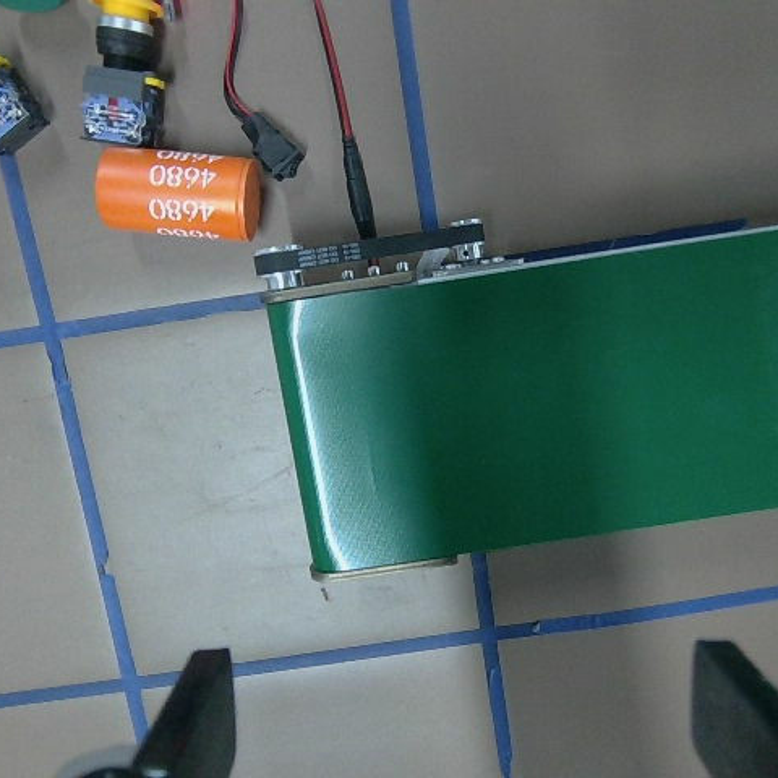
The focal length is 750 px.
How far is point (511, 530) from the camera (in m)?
0.40
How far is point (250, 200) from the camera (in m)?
0.41
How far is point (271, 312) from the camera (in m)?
0.39
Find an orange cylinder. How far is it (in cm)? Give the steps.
Location: (151, 190)
Edges: (96, 185), (259, 201)
Size in pixels = √((259 - 96)² + (201 - 185)²) = 164 px
Physical size ≈ 8.6 cm
Distance from the camera = focal length · physical size / size in pixels = 750 · 8.6 / 164 = 39.3 cm
